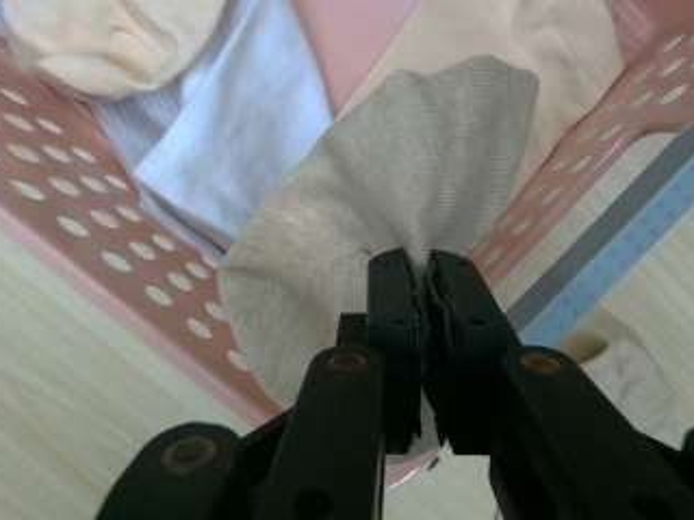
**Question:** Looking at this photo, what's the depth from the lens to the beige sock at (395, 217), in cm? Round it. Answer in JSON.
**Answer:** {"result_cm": 12}

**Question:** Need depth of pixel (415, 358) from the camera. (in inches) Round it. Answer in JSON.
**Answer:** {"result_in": 3}

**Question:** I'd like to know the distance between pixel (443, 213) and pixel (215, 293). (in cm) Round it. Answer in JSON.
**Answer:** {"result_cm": 9}

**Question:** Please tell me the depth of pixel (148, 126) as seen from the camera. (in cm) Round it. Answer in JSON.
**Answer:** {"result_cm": 19}

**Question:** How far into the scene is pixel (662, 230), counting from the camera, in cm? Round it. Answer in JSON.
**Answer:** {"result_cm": 12}

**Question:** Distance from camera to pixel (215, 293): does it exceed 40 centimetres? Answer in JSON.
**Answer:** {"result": false}

